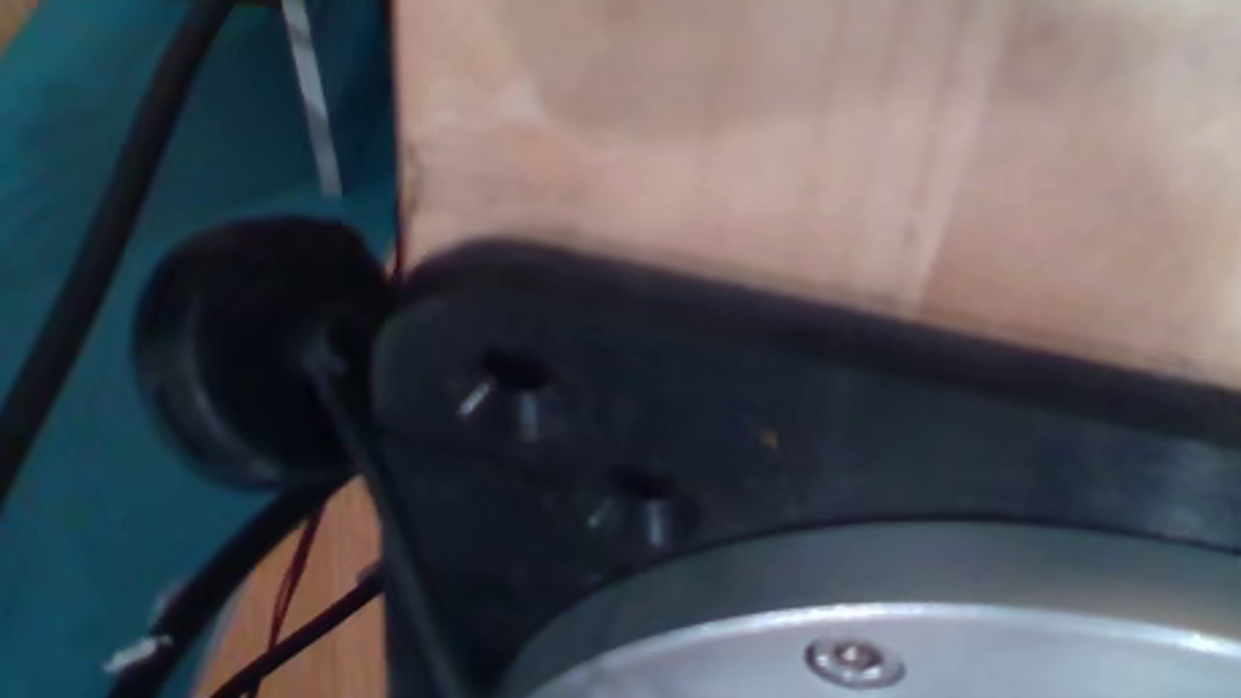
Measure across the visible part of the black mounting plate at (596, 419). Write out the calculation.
True size ≈ 7.5 cm
Edge pixels: (398, 473), (1233, 391)
Apparent size = √((1233 - 398)² + (473 - 391)²) = 839 px
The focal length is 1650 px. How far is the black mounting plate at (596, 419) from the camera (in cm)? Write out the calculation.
Distance from the camera = focal length · true size / apparent size = 1650 · 7.5 / 839 = 14.7 cm
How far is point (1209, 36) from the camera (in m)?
0.111
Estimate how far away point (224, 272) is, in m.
0.148
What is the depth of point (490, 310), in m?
0.138
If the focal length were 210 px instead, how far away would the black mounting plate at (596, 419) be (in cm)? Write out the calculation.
Distance from the camera = focal length · true size / apparent size = 210 · 7.5 / 839 = 1.9 cm
